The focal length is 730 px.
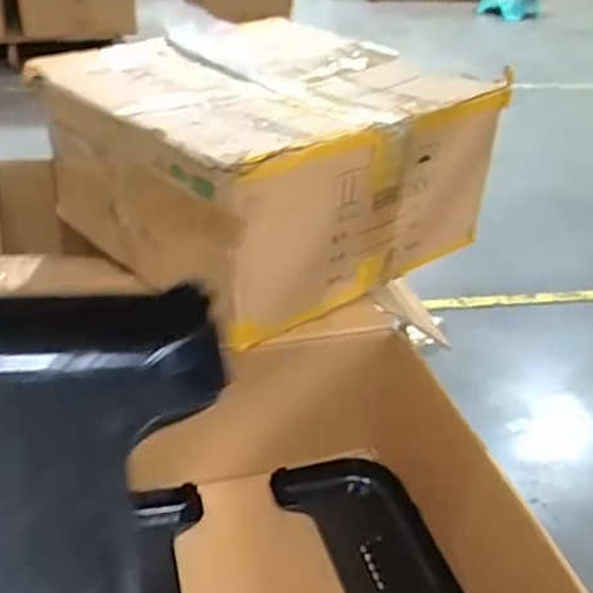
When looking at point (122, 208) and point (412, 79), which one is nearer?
point (122, 208)

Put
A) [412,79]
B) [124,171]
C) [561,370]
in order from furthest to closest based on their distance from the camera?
1. [561,370]
2. [412,79]
3. [124,171]

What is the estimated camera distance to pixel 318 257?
1019 millimetres

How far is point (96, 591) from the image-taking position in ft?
0.930

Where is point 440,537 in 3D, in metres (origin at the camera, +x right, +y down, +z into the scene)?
(0.196, 0.326, 0.980)

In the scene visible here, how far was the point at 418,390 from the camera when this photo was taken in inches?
38.96

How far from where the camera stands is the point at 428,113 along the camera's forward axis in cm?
99.4

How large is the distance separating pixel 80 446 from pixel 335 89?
0.951 metres

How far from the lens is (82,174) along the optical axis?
3.832 ft

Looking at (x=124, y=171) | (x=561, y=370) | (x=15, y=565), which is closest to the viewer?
(x=15, y=565)

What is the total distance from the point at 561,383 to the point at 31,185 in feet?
4.143

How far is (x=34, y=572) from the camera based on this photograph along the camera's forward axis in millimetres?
286

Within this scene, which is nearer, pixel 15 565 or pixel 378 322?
pixel 15 565

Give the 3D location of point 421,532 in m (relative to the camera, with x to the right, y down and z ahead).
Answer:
(0.179, 0.337, 1.033)

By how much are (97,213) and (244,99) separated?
29.5cm

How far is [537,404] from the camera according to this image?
1710 millimetres

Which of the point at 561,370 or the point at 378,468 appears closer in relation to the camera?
the point at 378,468

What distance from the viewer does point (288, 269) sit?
97.5 cm

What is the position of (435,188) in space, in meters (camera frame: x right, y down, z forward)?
(0.208, -0.161, 1.114)

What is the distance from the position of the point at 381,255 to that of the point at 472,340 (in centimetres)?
73.4

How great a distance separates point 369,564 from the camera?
100.4 cm

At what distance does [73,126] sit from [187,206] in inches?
12.08

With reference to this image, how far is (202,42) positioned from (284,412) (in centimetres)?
66.2
